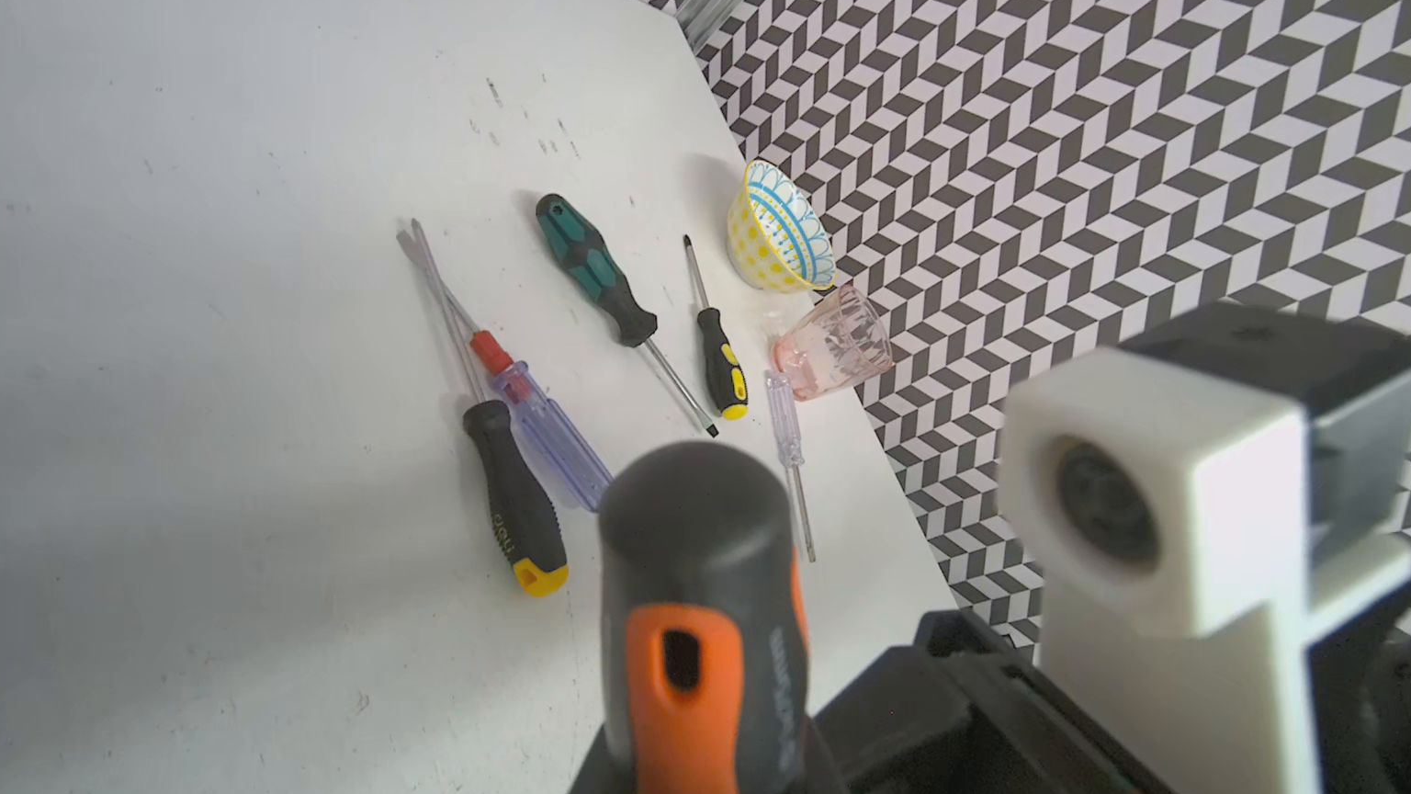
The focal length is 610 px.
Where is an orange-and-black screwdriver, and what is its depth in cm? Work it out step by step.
Position in the image: (706, 622)
Opposite edges: (603, 669), (807, 664)
Span in pixels = √((807 − 603)² + (669 − 664)²) = 204 px
True span ≈ 2.5 cm
Depth = focal length × true span / span in pixels = 610 × 2.5 / 204 = 7.5 cm
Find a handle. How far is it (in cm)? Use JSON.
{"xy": [523, 515], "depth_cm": 28.1}
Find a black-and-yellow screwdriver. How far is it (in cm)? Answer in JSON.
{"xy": [725, 380], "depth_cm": 44.7}
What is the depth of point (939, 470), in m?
0.664
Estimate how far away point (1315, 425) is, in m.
0.079
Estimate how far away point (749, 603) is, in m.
0.070
